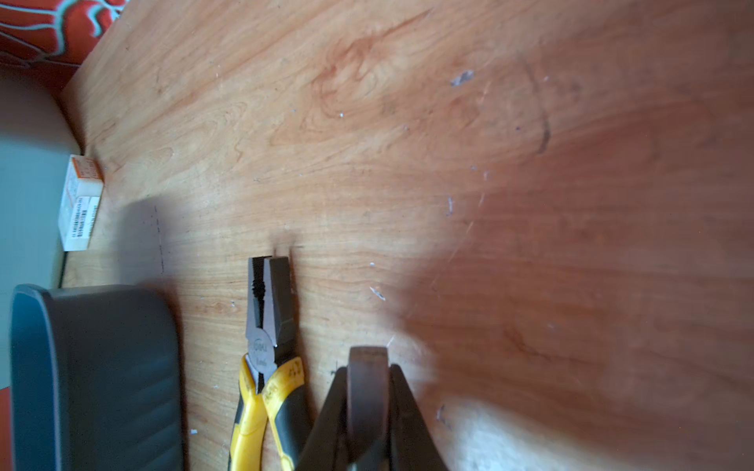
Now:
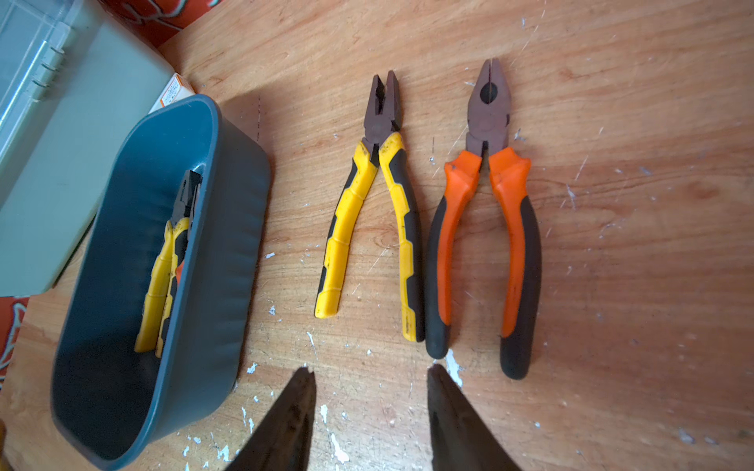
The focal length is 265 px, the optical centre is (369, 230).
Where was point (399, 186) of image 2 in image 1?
[288, 459]
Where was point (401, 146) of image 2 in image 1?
[289, 389]
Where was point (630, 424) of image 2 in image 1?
out of view
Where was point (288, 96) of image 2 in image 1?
[182, 220]
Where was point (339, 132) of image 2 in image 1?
[236, 299]
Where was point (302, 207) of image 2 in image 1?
[213, 387]
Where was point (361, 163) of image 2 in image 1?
[246, 398]
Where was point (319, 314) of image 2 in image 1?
out of view
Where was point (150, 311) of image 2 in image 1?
hidden
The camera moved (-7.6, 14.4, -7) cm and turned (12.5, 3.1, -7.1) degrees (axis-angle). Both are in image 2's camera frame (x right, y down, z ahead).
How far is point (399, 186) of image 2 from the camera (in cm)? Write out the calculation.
In image 1: (288, 459)
Lens distortion: small, but non-square pixels can throw off triangulation
Estimated depth ≈ 16.7 cm
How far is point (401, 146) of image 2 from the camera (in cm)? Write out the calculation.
In image 1: (289, 389)
Lens distortion: small, but non-square pixels can throw off triangulation
Estimated depth ≈ 17.7 cm
